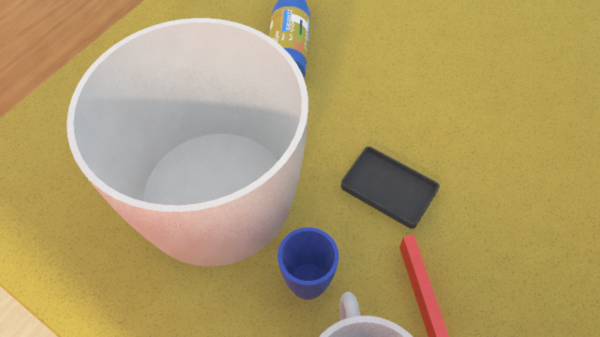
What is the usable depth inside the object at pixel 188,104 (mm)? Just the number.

144

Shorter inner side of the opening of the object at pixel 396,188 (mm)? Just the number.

50

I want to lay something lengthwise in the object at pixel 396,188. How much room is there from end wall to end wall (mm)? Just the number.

79

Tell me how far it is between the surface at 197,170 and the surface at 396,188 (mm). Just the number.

199

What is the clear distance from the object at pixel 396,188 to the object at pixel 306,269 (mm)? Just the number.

78

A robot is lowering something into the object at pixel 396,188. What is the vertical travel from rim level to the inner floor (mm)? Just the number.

8

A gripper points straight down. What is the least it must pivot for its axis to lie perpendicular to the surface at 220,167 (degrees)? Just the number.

0

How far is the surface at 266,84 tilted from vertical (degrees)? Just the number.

5

